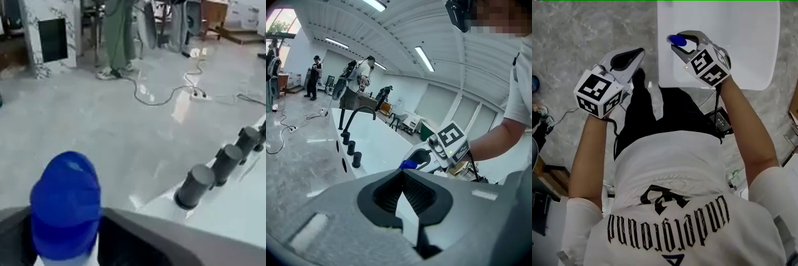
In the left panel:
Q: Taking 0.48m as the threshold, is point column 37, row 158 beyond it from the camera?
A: Yes.
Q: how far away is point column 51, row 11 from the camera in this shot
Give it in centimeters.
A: Depth: 137.7cm.
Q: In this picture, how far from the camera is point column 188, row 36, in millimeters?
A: That's 2727mm.
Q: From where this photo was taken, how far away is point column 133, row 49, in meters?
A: Maybe 1.825m.
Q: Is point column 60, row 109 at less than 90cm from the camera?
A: No.
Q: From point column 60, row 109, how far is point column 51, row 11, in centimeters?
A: 93.5cm
